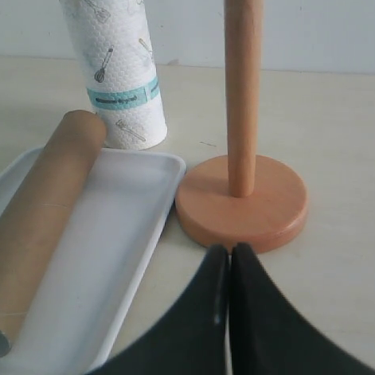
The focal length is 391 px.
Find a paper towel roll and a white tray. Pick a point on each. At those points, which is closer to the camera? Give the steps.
Paper towel roll: pixel (119, 65), depth: about 40.7 cm
White tray: pixel (114, 233), depth: about 36.1 cm
Depths: 36.1 < 40.7
Closer: white tray
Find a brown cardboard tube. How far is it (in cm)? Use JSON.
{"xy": [35, 211], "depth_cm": 31.8}
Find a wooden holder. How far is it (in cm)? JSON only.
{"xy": [243, 192], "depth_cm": 36.3}
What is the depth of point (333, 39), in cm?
61.7
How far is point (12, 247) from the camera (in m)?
0.290
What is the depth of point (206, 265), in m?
0.100
